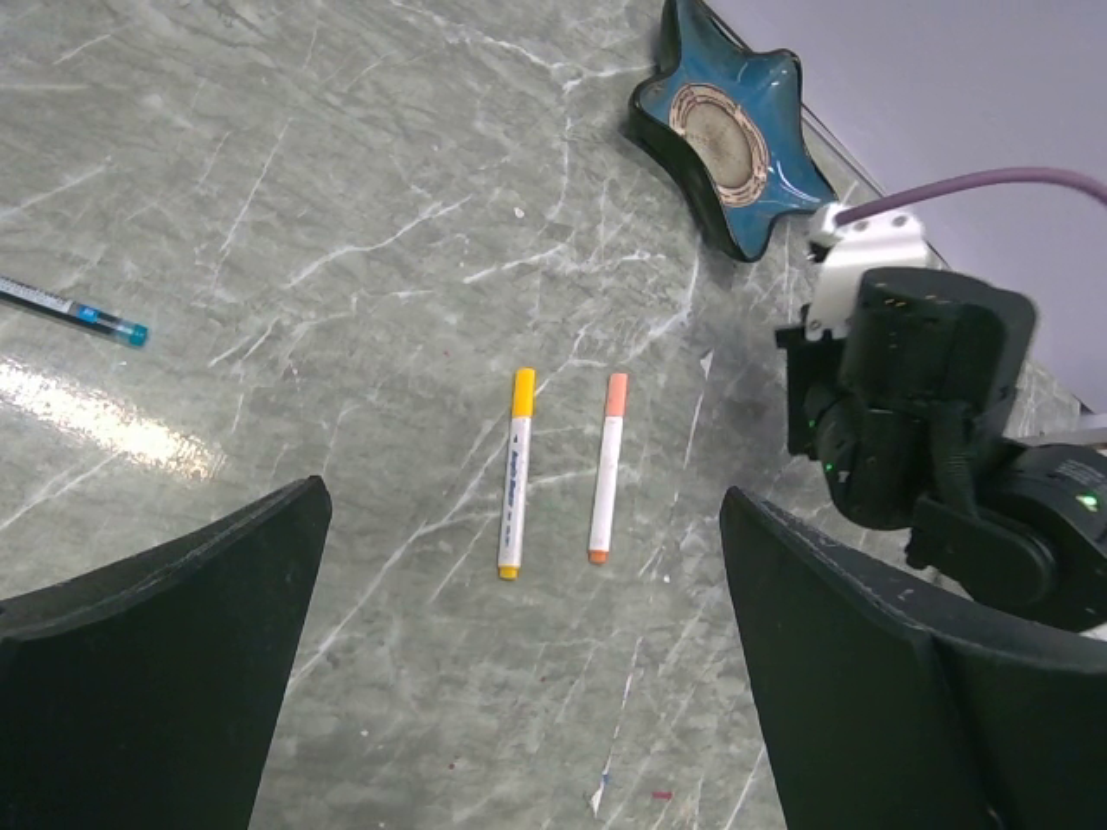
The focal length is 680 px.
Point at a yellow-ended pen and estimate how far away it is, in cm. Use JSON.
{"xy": [509, 561], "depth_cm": 38.2}
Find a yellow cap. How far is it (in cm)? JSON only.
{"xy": [524, 379], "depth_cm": 40.9}
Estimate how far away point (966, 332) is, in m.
0.284
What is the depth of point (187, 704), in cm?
9.3
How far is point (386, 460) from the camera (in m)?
0.359
